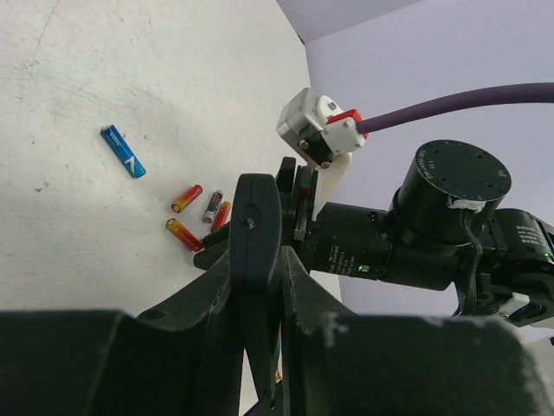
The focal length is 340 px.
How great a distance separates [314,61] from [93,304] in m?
0.88

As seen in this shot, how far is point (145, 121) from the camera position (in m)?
0.29

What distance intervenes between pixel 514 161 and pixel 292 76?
50.8 cm

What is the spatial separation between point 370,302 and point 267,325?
0.78 metres

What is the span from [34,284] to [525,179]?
844 millimetres

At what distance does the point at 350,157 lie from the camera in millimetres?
205

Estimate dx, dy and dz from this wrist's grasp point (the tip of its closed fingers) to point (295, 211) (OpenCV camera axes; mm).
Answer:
(19, -17, 82)

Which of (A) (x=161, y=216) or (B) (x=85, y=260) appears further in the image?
(A) (x=161, y=216)

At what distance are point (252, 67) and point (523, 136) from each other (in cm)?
59.3

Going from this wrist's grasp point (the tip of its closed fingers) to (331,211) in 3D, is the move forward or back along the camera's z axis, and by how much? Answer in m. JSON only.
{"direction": "forward", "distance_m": 0.108}

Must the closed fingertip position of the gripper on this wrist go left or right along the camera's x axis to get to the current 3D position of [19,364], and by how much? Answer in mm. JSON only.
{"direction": "left", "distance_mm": 19}

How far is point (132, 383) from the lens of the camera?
0.04 meters

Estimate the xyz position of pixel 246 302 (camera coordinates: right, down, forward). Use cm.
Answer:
(-0.7, 2.3, 8.5)

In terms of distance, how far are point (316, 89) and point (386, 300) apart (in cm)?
57.0

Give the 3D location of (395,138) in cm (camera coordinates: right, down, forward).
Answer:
(29.0, -17.8, 82.2)

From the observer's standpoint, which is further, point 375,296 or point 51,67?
point 375,296

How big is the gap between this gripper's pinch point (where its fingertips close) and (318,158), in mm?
83

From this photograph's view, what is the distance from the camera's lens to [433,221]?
8.23 inches

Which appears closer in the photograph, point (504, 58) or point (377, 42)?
point (504, 58)

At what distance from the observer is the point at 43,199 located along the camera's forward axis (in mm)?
201

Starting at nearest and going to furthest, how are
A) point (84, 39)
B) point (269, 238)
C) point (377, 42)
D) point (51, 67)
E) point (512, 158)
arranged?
point (269, 238)
point (51, 67)
point (84, 39)
point (512, 158)
point (377, 42)

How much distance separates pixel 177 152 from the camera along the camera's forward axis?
32.6 cm

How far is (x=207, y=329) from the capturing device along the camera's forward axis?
62 millimetres

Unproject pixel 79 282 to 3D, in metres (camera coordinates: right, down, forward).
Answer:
(-0.124, 0.045, 0.213)

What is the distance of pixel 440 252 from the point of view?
0.767 feet

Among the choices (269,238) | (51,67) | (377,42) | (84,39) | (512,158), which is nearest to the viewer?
(269,238)

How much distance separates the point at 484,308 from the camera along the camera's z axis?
242 millimetres
